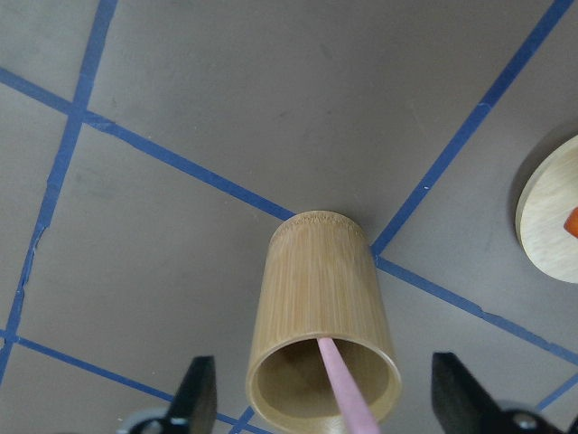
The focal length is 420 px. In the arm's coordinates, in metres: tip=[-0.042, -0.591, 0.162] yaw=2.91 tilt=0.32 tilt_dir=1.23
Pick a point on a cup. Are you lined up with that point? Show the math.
Cup: at (320, 291)
Going straight down, the gripper lands at: (321, 368)
Gap right in the picture ≈ 0.001 m
Gap up in the picture ≈ -0.013 m (as if seen from straight overhead; perspective puts the point's pixel above the landing spot)
Picture right, in the arm's axes = (cos(yaw), sin(yaw)) = (cos(2.91), sin(2.91)) = (-0.973, 0.230)
Picture up, in the arm's axes = (-sin(yaw), cos(yaw)) = (-0.230, -0.973)
Move = gap right · picture right + gap up · picture up = 0.001 · (-0.973, 0.230) + (-0.013) · (-0.230, -0.973) = (0.002, 0.013) m
New position = tip + move = (-0.042, -0.591) + (0.002, 0.013) = (-0.040, -0.578) m
Length of the move = √(0.002² + 0.013²) = 0.013 m
Lined up (within 0.02 m)? 0.013 < 0.02, so yes
